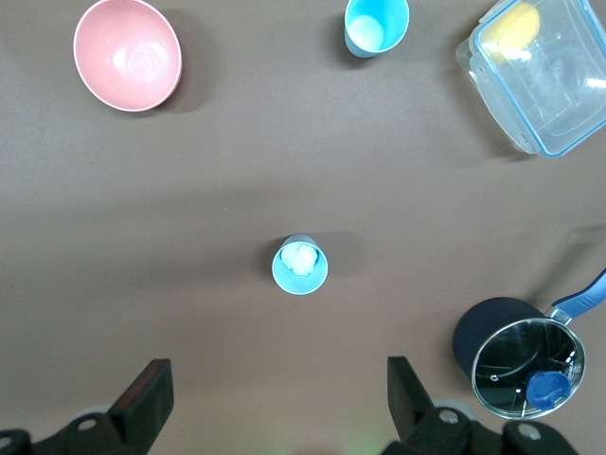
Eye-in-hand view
Quick one: lateral offset from the jaws to the paler blue cup near (300, 266)?
Right: 0.7 centimeters
How far forward must the end effector still travel before its fingertips draw level with the paler blue cup near (300, 266)?
~38.6 centimeters
